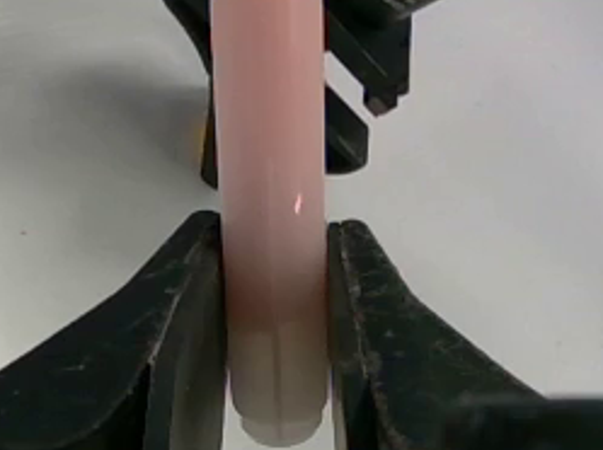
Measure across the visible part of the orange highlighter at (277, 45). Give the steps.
True span ≈ 1.4 cm
Edge pixels: (211, 47), (322, 45)
Span in the image = √((322 - 211)² + (47 - 45)²) = 111 px
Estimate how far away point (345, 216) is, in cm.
42.2
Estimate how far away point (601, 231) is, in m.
0.521
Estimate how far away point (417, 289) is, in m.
0.421
